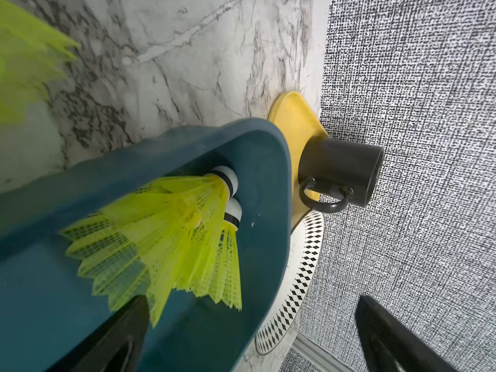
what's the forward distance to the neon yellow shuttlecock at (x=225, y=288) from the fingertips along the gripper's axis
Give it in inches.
Approx. 1.7 inches.
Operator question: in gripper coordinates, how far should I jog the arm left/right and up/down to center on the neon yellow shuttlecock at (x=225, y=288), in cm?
Aligning the claw with the neon yellow shuttlecock at (x=225, y=288) in the end effector's frame takes 1.6 centimetres left and 4.3 centimetres down.
